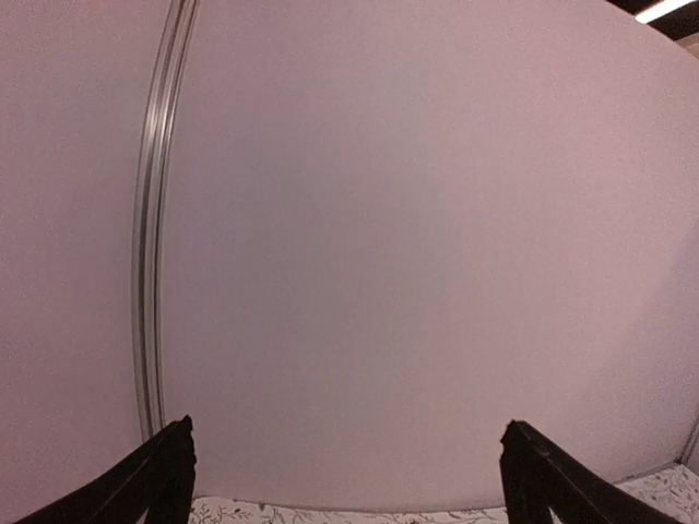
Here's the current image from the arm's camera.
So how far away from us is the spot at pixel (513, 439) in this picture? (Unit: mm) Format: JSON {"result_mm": 86}
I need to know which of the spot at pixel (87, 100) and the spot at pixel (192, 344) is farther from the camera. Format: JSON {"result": "spot at pixel (192, 344)"}
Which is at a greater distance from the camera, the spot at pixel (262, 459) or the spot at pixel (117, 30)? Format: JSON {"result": "spot at pixel (262, 459)"}
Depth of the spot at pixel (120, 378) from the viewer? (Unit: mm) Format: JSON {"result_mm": 416}
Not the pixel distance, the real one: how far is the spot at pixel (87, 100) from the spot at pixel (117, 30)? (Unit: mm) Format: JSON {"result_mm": 93}
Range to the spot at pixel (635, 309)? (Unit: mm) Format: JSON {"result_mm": 530}
